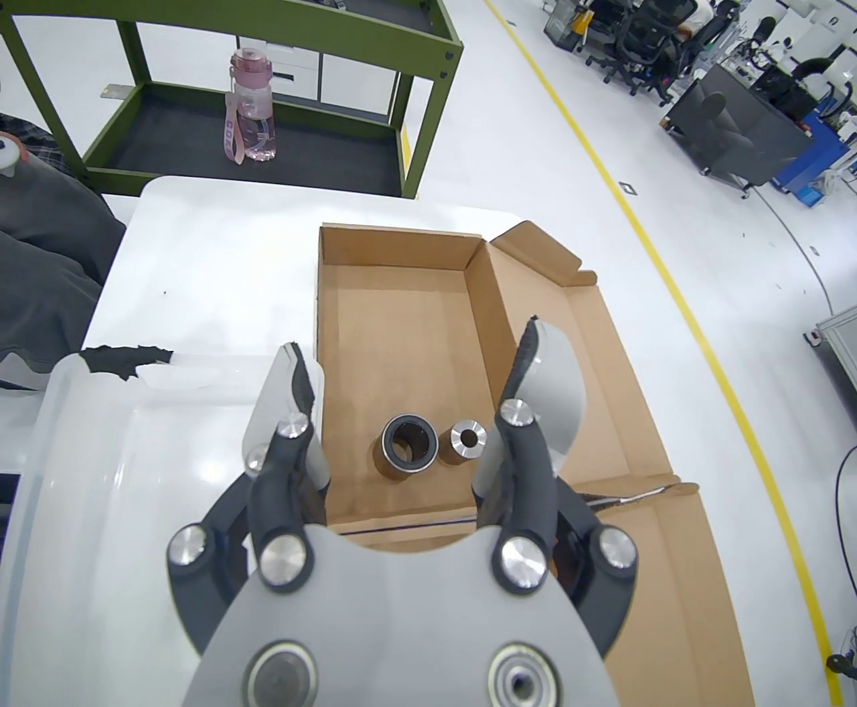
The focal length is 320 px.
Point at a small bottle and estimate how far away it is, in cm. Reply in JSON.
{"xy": [251, 67], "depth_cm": 59.8}
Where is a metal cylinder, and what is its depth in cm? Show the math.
Location: (462, 442)
Opposite edges: (456, 423), (468, 460)
Apparent span = √((468 - 456)² + (460 - 423)²) = 39 px
Actual span ≈ 3.7 cm
Depth = focal length × actual span / apparent span = 320 × 3.7 / 39 = 30.4 cm
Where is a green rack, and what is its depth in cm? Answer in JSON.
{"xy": [325, 148], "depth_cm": 82.3}
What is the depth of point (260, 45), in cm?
134.0
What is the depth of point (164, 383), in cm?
27.8
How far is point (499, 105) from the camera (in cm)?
214.1
